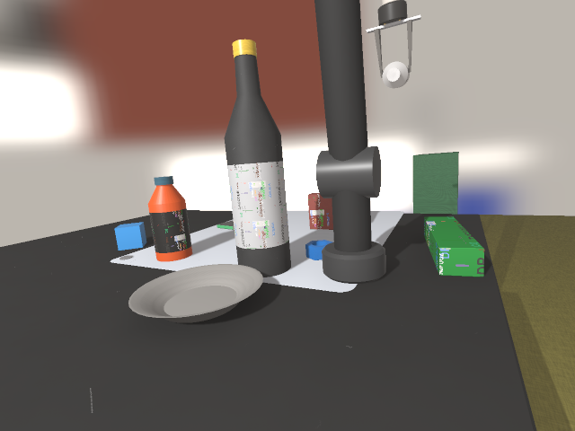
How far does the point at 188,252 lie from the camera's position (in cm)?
52.8

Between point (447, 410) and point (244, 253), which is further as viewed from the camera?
point (244, 253)

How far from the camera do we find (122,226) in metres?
0.618

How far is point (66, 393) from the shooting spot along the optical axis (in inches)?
8.50

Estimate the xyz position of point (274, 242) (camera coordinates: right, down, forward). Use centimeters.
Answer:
(-1.7, 3.6, 40.2)

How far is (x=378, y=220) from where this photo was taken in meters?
0.702

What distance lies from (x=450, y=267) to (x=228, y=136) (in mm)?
313

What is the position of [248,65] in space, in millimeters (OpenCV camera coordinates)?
(-49, -187, 382)

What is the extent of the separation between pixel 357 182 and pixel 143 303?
0.265 metres

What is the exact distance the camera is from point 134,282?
0.426 m

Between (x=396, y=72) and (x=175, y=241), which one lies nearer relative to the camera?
(x=175, y=241)

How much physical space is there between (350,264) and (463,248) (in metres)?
0.132

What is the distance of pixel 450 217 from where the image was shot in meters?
0.515

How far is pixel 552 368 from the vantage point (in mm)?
1277

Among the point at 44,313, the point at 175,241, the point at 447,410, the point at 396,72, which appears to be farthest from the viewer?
the point at 396,72

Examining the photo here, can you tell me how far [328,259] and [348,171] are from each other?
0.108 meters

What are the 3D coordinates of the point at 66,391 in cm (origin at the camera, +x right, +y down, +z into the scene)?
(-15.8, 12.6, 21.8)

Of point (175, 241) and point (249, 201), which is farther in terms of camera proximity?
point (175, 241)

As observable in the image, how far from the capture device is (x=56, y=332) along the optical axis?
303 mm

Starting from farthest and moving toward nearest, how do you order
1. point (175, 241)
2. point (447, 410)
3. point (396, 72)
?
point (396, 72)
point (175, 241)
point (447, 410)

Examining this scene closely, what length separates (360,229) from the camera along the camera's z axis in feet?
1.198

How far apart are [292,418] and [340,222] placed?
229mm

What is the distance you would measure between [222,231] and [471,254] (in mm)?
516
